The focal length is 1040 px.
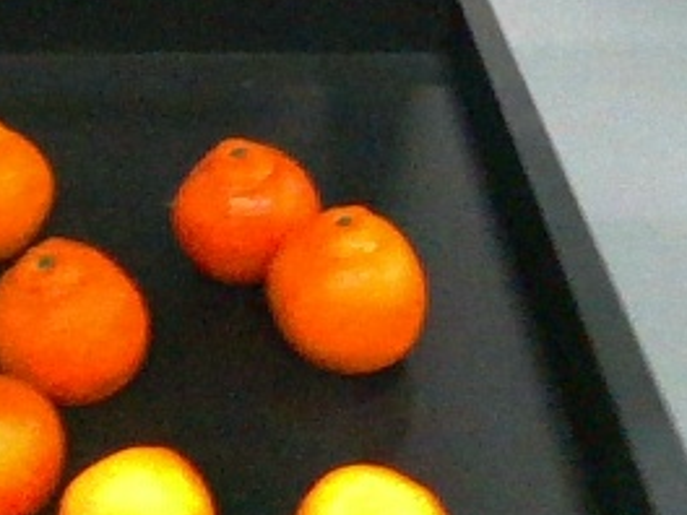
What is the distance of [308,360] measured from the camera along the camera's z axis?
657 mm

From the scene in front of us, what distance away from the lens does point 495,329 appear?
0.691m

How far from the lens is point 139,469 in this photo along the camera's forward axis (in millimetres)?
506

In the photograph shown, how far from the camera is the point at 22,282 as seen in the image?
587 millimetres

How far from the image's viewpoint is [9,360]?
1.900 feet

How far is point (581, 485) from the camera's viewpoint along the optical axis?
0.595m

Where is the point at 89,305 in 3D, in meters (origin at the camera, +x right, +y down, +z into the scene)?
(-0.144, 0.027, 0.579)

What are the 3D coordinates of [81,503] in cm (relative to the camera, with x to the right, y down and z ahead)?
(-12.5, 11.7, 49.5)

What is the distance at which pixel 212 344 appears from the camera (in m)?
0.664

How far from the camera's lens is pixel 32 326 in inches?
22.43

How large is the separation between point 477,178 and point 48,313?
14.91 inches

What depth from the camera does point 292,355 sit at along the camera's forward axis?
0.662m

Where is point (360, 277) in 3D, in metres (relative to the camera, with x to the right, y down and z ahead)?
(0.008, 0.010, 0.608)
